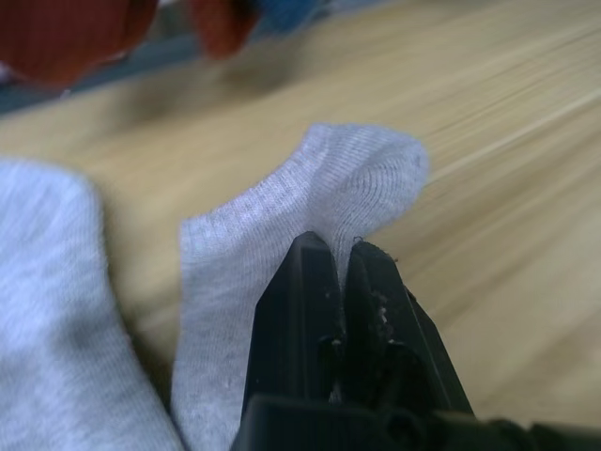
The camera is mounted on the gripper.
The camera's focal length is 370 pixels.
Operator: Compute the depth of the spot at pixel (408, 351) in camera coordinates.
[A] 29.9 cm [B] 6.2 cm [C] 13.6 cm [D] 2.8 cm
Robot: [B]
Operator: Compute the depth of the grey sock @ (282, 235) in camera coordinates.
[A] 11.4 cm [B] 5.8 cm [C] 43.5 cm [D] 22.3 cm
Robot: [A]
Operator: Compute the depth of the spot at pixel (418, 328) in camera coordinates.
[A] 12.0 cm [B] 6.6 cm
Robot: [B]
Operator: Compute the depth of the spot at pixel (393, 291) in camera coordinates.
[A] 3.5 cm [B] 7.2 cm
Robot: [B]
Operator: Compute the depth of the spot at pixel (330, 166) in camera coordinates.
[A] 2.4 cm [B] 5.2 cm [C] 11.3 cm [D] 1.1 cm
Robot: [C]
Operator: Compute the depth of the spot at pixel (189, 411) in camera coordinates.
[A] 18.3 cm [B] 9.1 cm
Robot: [B]
